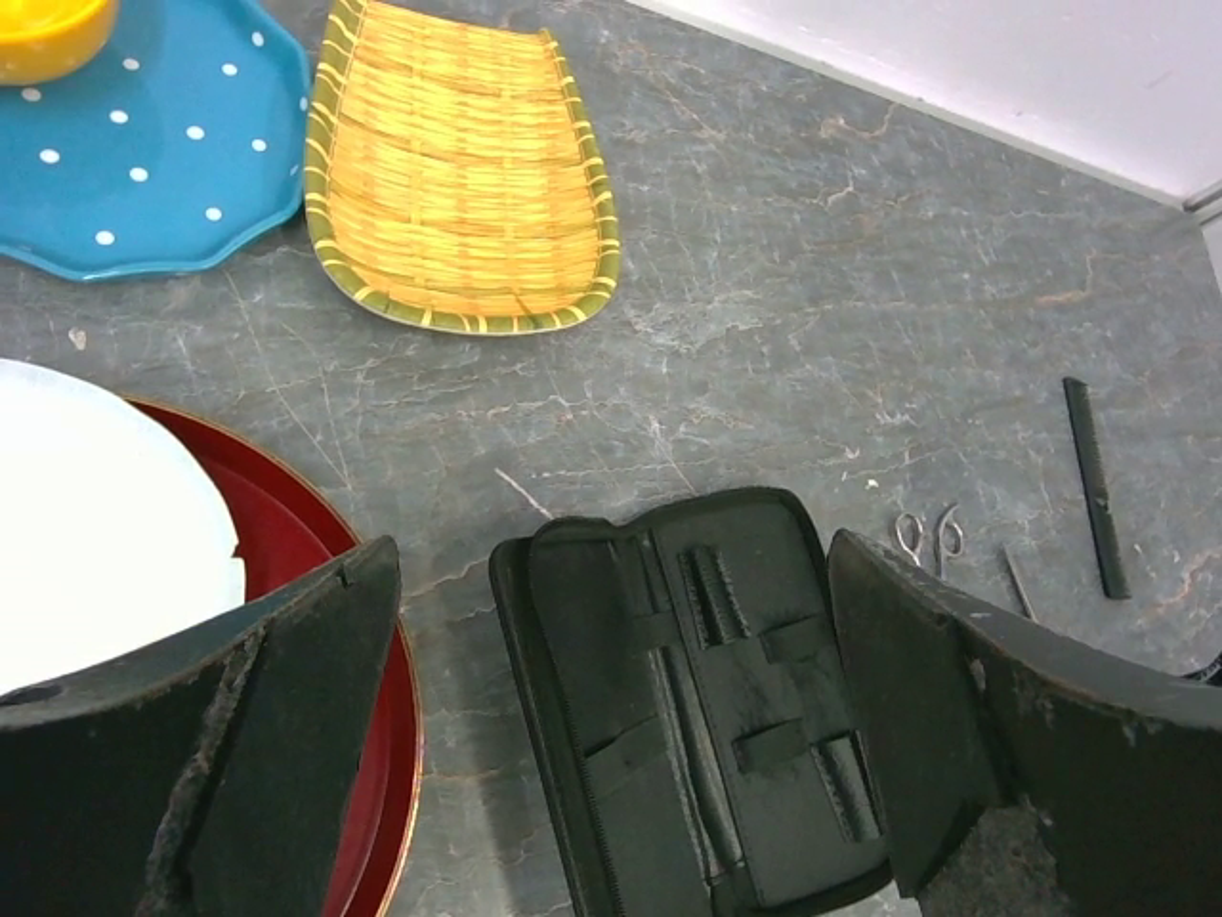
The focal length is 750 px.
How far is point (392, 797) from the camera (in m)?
0.32
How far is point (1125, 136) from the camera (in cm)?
73.1
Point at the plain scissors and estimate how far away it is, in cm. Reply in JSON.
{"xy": [909, 533], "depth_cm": 50.2}
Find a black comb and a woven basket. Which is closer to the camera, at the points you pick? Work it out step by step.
Black comb: pixel (1114, 577), depth: about 57.0 cm
Woven basket: pixel (461, 209), depth: about 42.9 cm
Comparison: 42.9 < 57.0
Closer to the camera: woven basket
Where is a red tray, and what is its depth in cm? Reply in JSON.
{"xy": [291, 533], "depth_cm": 34.3}
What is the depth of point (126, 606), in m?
0.29
